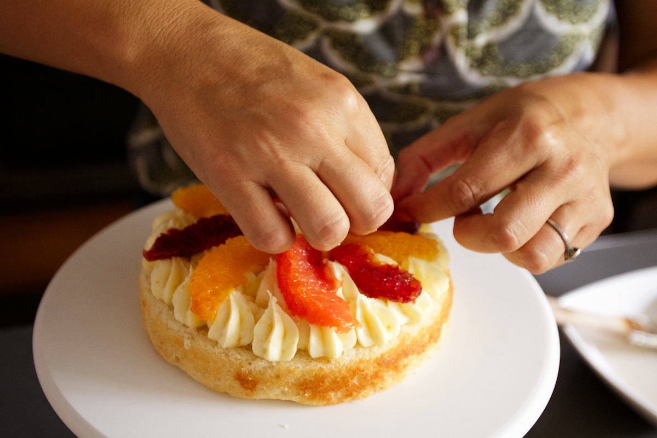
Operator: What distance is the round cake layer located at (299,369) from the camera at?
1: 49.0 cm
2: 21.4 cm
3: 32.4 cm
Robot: 3: 32.4 cm
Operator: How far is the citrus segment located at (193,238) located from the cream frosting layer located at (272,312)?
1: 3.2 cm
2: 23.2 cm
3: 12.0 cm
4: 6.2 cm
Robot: 4: 6.2 cm
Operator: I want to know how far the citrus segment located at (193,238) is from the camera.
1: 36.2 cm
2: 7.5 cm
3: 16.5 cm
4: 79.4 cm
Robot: 1: 36.2 cm
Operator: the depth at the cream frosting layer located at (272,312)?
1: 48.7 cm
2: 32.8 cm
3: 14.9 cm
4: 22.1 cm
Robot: 2: 32.8 cm
